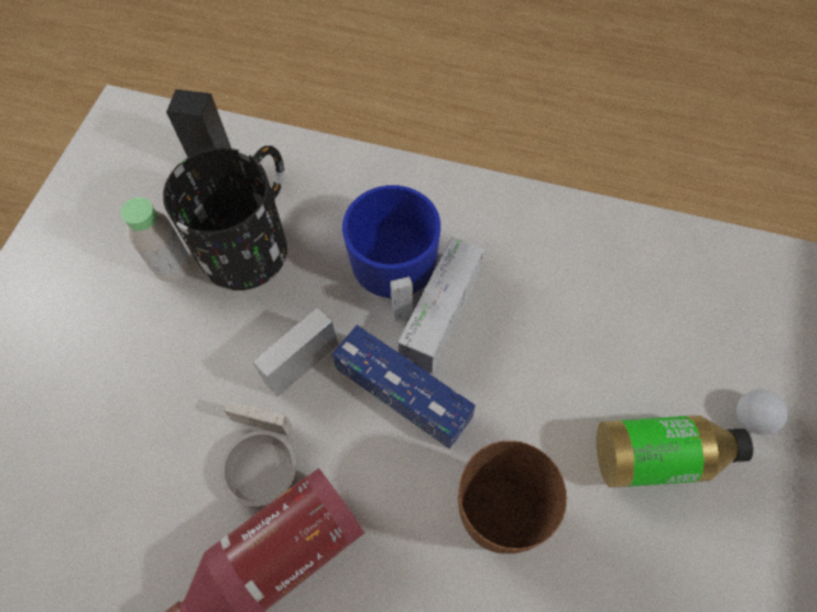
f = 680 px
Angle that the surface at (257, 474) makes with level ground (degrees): 0°
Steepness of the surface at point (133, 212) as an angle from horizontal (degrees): 0°
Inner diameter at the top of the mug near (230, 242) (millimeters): 95 millimeters
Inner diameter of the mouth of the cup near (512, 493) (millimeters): 82 millimeters
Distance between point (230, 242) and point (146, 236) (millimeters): 89 millimeters
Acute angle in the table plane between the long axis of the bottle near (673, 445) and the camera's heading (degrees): 87°
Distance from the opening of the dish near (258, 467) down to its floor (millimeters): 14 millimeters
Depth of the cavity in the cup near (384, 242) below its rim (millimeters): 62 millimeters
